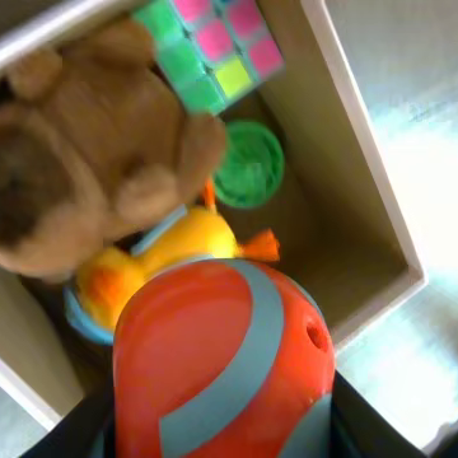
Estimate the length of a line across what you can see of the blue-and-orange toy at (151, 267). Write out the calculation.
True span ≈ 9.9 cm
Edges: (66, 311), (229, 228)
Apparent span = √((229 - 66)² + (311 - 228)²) = 183 px
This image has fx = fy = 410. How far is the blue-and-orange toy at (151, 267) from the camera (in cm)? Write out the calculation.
Distance from the camera = focal length × true span / apparent span = 410 × 9.9 / 183 = 22.2 cm
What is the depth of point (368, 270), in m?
0.238
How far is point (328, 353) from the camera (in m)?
0.074
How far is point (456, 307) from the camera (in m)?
0.381
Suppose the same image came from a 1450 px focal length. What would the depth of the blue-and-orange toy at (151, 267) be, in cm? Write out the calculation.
Distance from the camera = focal length × true span / apparent span = 1450 × 9.9 / 183 = 78.4 cm
